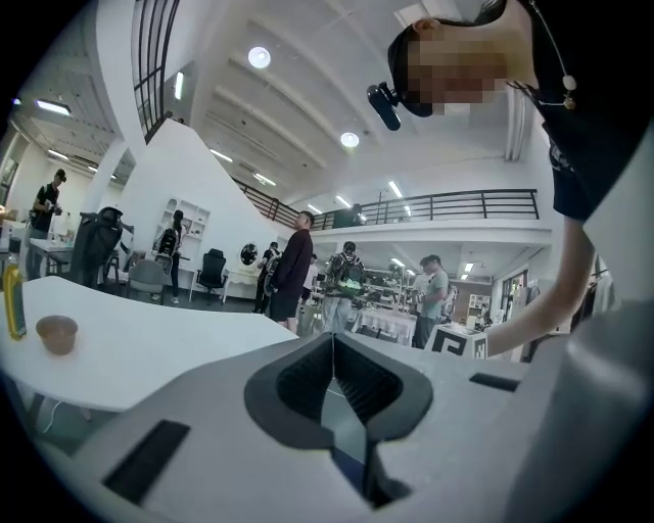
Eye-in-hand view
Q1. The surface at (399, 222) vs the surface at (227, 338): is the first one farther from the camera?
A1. Yes

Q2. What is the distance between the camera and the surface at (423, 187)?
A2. 3.65 metres

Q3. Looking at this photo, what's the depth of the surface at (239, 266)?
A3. 3.24 metres

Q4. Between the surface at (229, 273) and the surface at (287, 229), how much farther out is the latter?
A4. 2.58 metres

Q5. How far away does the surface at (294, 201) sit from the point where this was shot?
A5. 6.07 metres

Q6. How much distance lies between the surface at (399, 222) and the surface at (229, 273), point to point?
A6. 3.99 metres

